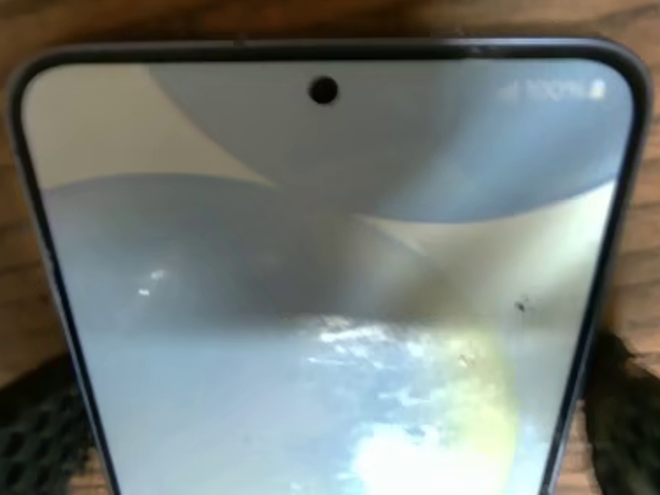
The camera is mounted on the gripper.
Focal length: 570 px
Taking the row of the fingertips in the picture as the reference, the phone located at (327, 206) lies above it.
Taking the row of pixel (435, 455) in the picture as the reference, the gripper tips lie above it.
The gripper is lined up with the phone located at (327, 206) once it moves 0 centimeters right and 4 centimeters up.
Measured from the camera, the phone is 7 centimeters away.
